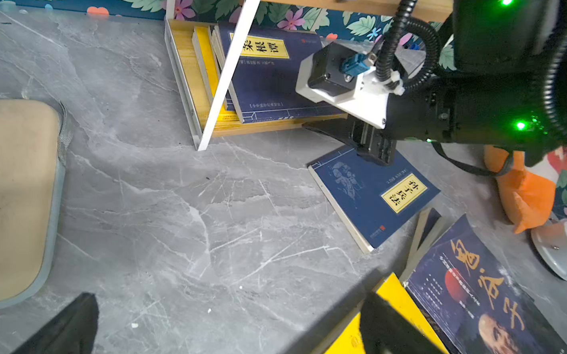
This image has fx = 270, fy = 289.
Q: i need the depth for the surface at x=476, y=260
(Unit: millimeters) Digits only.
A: 434
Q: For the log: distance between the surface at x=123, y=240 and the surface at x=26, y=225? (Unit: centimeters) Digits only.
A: 8.4
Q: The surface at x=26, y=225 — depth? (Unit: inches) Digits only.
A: 7.2
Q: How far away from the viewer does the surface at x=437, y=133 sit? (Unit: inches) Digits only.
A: 10.3
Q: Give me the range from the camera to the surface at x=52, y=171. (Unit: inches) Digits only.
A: 8.4
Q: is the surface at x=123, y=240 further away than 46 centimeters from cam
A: No
